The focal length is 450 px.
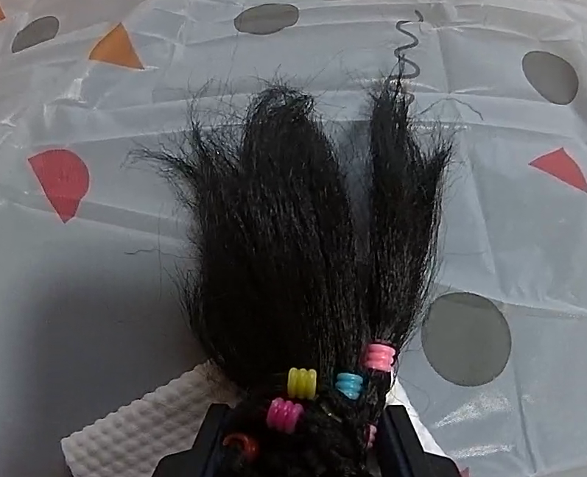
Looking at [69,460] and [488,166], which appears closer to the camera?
[69,460]

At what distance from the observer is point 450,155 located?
162 millimetres

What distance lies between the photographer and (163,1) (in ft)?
0.641

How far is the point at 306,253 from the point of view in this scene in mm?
106

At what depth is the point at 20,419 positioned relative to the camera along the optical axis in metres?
0.120

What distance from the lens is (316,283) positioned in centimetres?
10.5

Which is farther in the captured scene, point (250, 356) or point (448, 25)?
point (448, 25)

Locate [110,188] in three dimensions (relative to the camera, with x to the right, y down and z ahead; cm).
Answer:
(-6.8, -2.0, 15.9)

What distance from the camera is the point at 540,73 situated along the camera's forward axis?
0.602ft

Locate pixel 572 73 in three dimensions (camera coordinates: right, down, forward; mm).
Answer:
(137, -87, 184)

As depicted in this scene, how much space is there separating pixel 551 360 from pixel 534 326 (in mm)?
13

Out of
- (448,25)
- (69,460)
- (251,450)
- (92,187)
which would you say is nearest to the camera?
(251,450)

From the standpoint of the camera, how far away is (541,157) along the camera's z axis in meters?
0.163

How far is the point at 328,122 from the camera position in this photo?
0.556ft

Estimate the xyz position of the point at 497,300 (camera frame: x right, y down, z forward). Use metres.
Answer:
(0.067, 0.019, 0.136)

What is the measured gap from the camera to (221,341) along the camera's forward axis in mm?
114

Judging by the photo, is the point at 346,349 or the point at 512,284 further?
the point at 512,284

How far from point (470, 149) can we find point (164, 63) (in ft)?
0.438

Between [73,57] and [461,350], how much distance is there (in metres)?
0.209

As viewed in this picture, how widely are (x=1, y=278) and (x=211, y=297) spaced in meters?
0.092

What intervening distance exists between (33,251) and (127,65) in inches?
3.63

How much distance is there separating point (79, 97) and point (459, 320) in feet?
0.581

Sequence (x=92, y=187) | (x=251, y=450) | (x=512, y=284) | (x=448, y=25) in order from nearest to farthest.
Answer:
(x=251, y=450), (x=512, y=284), (x=92, y=187), (x=448, y=25)
